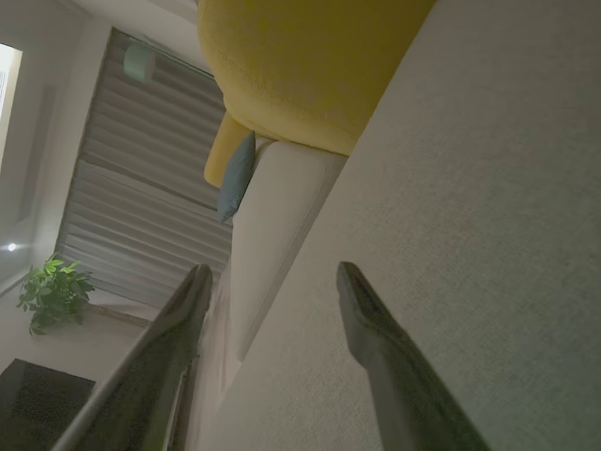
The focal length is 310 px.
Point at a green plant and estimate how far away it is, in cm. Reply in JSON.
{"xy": [55, 293], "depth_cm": 317.4}
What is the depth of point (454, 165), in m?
0.22
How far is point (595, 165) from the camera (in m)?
0.14
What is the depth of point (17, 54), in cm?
238.8
